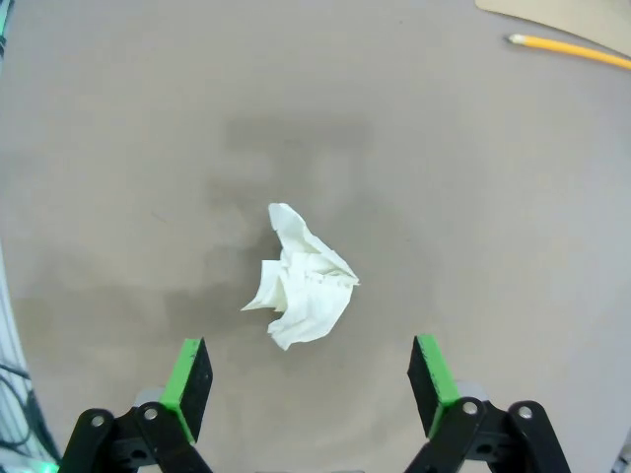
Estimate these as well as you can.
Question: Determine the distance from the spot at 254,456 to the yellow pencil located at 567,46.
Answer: They're about 37.1 cm apart.

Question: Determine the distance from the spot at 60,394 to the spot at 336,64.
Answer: They're about 28.6 cm apart.

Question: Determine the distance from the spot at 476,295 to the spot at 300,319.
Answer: They're about 11.5 cm apart.

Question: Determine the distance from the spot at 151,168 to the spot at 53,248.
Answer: They're about 8.5 cm apart.

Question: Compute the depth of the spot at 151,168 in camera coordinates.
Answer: The depth is 18.2 cm.

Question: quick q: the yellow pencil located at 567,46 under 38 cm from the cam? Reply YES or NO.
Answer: YES

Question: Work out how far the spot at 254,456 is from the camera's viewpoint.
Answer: Maybe 21.5 cm.

